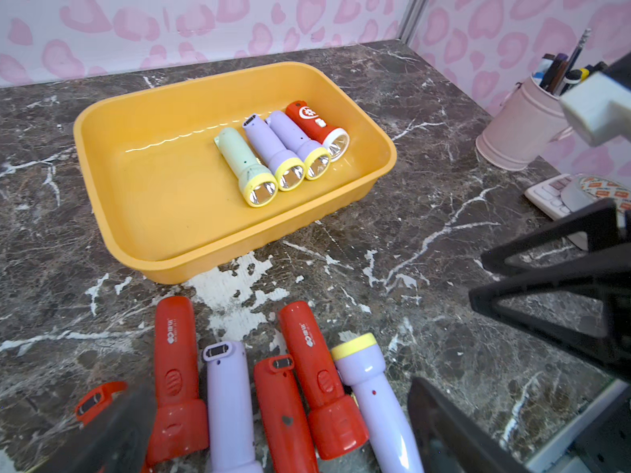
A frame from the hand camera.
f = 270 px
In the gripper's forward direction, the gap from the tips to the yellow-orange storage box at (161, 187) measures 29 cm.
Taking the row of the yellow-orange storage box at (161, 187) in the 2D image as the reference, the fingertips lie below it.
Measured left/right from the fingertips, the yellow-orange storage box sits 16 cm left.
